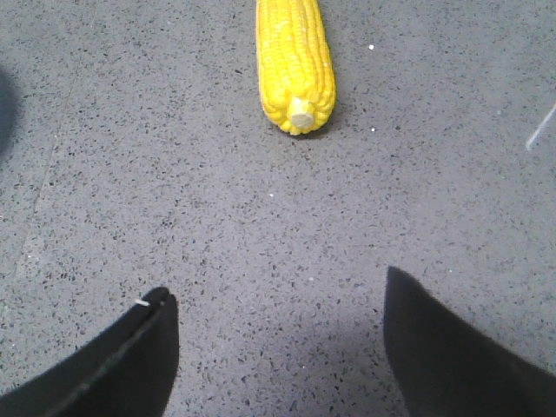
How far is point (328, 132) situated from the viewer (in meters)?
0.299

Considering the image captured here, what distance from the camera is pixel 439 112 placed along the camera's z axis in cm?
30.7

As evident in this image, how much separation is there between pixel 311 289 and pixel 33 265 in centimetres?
16.2

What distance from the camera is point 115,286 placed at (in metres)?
0.245

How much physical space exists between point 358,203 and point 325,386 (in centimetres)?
10.9

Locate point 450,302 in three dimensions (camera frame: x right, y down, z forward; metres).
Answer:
(0.097, 0.058, 0.239)

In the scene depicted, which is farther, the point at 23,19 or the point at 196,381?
the point at 23,19

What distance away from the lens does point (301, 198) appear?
0.272 meters

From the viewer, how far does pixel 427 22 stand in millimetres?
354

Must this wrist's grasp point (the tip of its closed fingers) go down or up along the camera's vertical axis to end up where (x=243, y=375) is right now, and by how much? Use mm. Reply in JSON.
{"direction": "down", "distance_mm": 59}

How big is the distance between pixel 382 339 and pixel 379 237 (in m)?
0.059

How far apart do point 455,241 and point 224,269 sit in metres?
0.138

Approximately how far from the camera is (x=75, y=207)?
270 mm

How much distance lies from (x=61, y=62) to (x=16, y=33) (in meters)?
0.056

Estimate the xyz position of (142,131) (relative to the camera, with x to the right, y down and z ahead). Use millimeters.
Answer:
(-93, -47, 300)

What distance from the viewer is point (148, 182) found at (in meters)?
0.279

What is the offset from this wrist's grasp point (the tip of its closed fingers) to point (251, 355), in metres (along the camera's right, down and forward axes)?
(-0.015, 0.051, 0.110)

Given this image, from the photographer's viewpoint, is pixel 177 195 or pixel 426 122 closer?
pixel 177 195

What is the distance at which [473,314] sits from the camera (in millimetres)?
235

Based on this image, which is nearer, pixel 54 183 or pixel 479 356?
pixel 479 356

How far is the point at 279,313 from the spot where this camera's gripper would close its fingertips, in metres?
0.124

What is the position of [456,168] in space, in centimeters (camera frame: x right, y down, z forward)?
(11.9, -1.9, 28.2)

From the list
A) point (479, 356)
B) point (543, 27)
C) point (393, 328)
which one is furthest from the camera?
point (543, 27)

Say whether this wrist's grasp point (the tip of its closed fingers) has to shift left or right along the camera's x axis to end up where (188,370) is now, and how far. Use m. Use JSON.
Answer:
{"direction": "left", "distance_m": 0.048}

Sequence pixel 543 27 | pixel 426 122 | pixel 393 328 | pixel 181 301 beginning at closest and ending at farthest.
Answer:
pixel 393 328 → pixel 181 301 → pixel 426 122 → pixel 543 27

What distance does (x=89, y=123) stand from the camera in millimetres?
303

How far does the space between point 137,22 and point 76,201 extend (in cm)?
17.0
